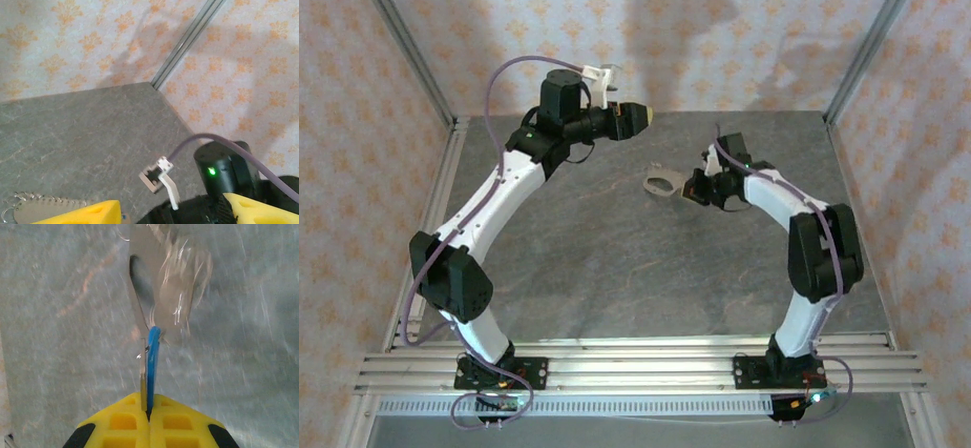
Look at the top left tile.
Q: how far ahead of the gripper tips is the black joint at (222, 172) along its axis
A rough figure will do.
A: 13 centimetres ahead.
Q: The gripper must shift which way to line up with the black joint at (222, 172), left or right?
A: I'd say right.
